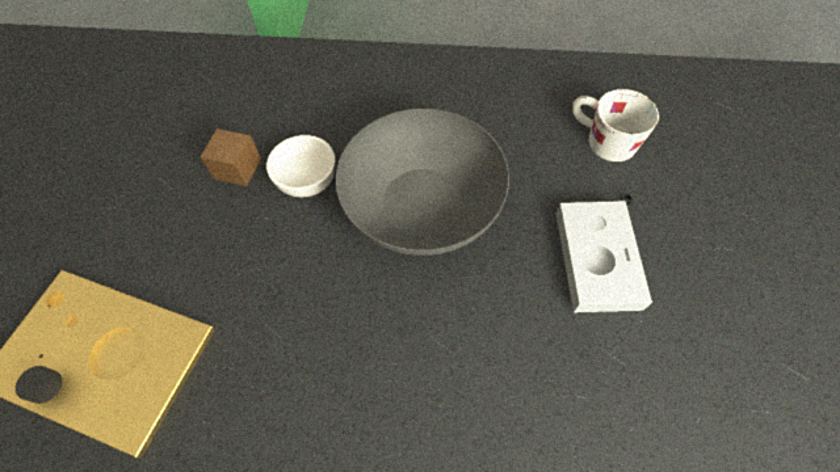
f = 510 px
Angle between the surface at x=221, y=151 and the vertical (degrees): 90
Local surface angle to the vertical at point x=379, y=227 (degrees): 54
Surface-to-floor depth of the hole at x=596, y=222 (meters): 0.003
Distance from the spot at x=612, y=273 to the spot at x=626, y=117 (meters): 0.232
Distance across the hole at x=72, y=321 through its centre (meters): 0.013
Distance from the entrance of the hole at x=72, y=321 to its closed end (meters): 0.005
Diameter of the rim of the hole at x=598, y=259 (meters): 0.038
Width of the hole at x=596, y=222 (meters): 0.021
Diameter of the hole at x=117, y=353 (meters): 0.055
